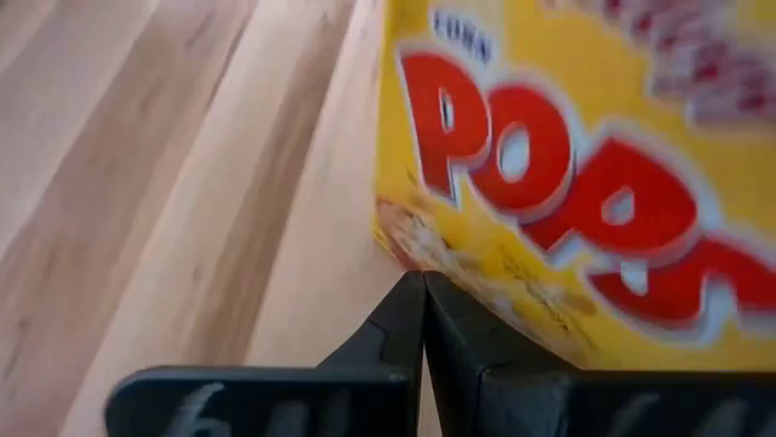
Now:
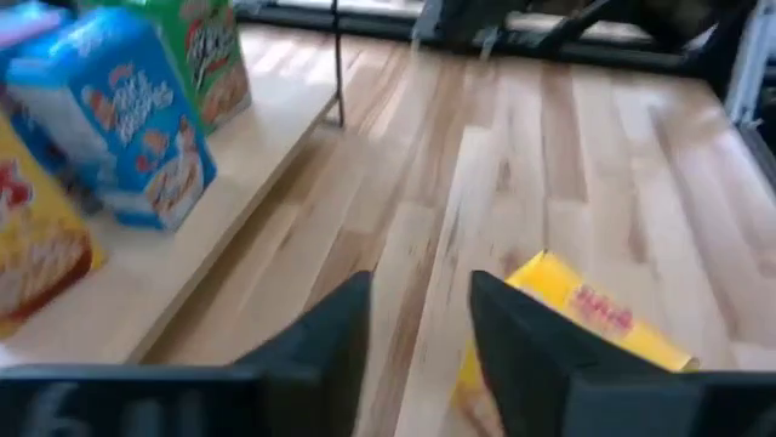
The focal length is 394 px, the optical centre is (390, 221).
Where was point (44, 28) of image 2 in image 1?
out of view
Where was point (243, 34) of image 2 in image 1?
out of view
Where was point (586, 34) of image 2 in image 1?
out of view
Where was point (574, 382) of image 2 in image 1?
on the gripper
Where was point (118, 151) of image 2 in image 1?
out of view
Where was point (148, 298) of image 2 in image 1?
out of view
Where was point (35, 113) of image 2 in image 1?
out of view
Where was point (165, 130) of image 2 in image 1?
out of view
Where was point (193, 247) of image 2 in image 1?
out of view
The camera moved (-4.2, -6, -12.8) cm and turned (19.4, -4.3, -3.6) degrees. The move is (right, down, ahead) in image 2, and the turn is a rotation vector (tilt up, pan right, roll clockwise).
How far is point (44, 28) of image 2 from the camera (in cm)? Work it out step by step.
In image 1: out of view, so can't triangulate
Depth by eye: about 23.1 cm
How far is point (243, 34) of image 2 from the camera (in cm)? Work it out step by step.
In image 1: out of view, so can't triangulate
Depth by eye: about 63.2 cm
